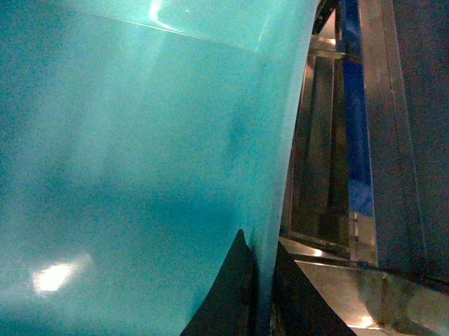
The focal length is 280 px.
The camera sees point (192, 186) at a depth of 0.178 meters.
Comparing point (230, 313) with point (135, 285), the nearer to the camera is point (230, 313).
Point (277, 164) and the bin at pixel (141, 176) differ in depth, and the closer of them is point (277, 164).
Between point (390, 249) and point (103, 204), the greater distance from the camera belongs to point (390, 249).
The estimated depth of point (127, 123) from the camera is 0.183 meters.
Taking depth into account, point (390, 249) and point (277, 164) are 0.192 meters apart.
